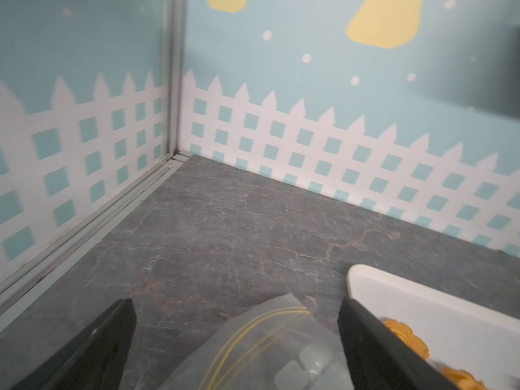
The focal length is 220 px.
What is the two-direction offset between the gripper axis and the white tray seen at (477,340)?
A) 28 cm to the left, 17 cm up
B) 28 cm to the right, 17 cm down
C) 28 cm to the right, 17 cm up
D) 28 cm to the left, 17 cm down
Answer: B)
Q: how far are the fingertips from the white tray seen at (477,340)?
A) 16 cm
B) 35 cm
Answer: B)
